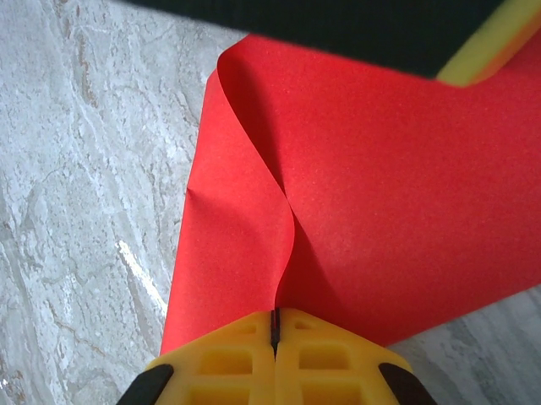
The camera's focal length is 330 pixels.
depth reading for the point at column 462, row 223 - 0.07 m.
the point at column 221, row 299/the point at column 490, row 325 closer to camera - The point at column 490, row 325.
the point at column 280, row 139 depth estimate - 0.09 m.
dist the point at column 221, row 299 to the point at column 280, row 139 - 0.05 m.
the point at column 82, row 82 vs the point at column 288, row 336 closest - The point at column 288, row 336.
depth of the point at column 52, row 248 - 0.16 m.
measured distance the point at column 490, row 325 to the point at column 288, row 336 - 0.04 m.
